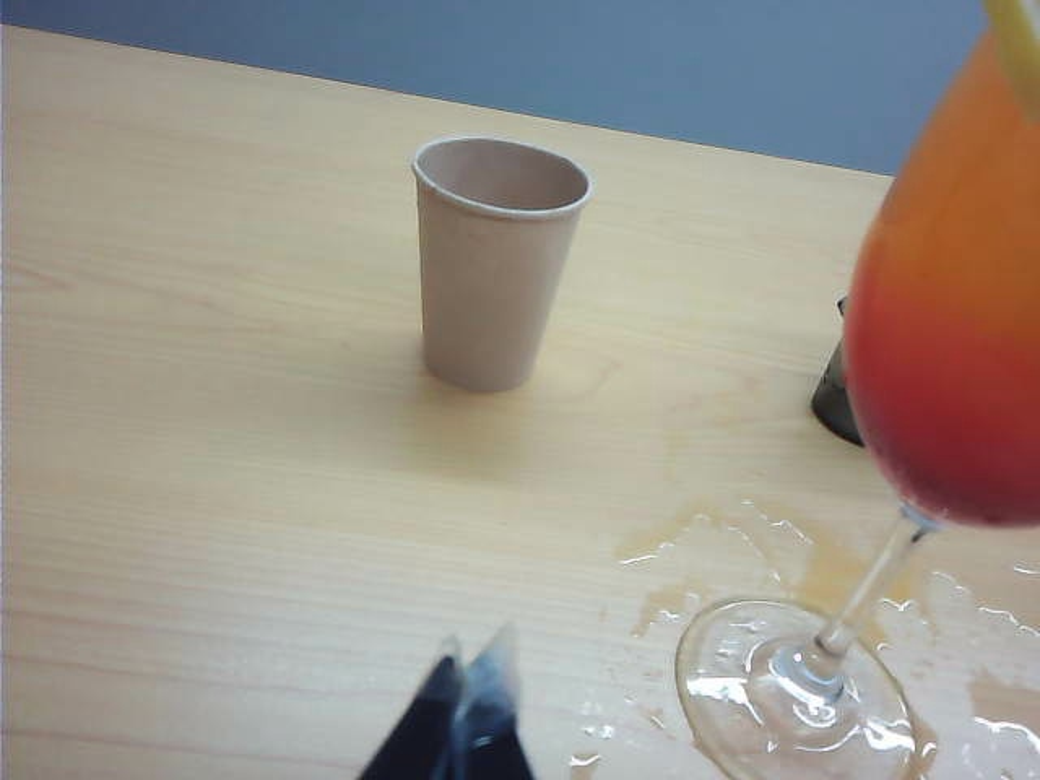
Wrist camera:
Looking at the paper cup, how wide is it? No need to be exact. Use a full sentence. The span of the paper cup from edge to edge is 6 centimeters.
How long is the paper cup physically? No need to be exact. Use a full sentence. Lengthwise, the paper cup comes in at around 11 centimeters.
